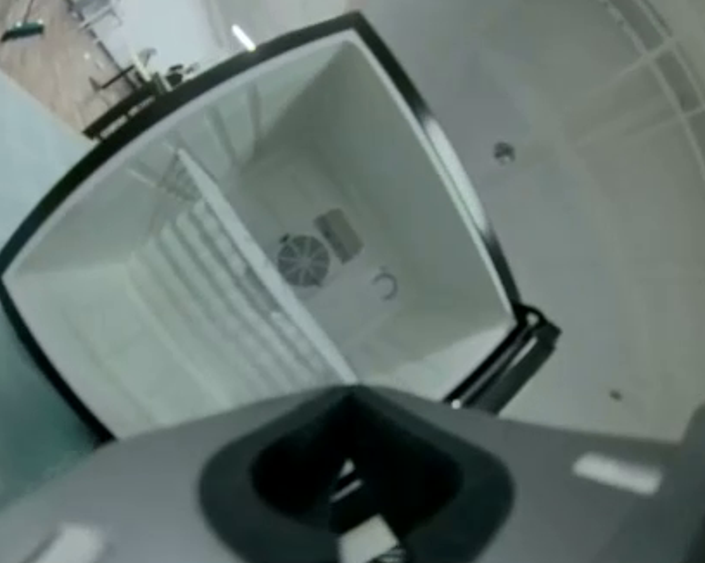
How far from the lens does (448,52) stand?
1.448 m

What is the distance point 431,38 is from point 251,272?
209.7cm

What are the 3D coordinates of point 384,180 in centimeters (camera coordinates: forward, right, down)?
(30.3, 4.0, -12.3)

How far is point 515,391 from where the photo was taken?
0.800 ft

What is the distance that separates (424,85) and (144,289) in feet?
7.040

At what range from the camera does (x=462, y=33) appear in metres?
1.358

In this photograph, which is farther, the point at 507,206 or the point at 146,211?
the point at 507,206

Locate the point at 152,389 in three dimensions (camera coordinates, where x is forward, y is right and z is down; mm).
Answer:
(254, -234, 133)

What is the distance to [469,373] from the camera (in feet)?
0.876

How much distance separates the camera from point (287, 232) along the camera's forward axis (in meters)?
0.384

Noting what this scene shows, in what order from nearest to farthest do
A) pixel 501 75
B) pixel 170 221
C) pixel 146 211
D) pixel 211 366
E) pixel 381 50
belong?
pixel 381 50 < pixel 146 211 < pixel 170 221 < pixel 211 366 < pixel 501 75

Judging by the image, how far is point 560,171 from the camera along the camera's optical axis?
169.6cm

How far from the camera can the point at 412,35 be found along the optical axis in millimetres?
1309

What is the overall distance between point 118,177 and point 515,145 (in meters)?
2.391

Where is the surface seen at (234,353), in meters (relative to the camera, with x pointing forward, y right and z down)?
(0.390, -0.188, 0.117)

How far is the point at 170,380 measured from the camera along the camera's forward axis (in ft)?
0.959

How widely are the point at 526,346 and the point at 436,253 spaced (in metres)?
0.152

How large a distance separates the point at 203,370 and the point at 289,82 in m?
0.416

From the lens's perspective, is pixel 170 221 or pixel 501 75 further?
pixel 501 75

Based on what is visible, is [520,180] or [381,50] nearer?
[381,50]

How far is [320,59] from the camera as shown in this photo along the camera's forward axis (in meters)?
0.194

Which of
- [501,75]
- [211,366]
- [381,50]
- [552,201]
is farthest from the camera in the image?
[552,201]

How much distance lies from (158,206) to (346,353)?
0.348m
